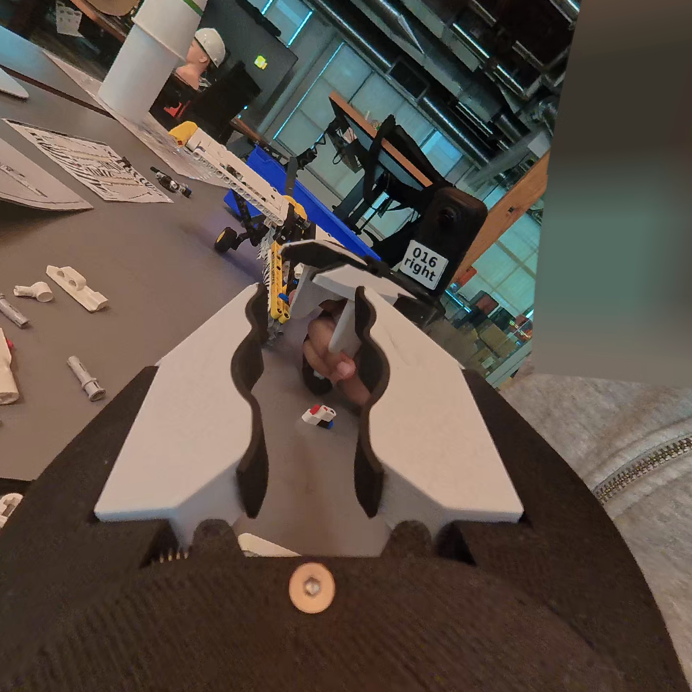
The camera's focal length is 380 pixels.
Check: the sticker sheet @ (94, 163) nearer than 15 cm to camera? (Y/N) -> N
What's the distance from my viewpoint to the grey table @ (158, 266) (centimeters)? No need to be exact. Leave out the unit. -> 31
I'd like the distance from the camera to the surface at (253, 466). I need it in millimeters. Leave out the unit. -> 72
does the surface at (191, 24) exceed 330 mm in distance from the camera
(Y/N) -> Y
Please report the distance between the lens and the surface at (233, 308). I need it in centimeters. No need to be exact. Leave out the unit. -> 11
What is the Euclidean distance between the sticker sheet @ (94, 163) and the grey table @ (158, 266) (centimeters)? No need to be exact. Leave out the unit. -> 17
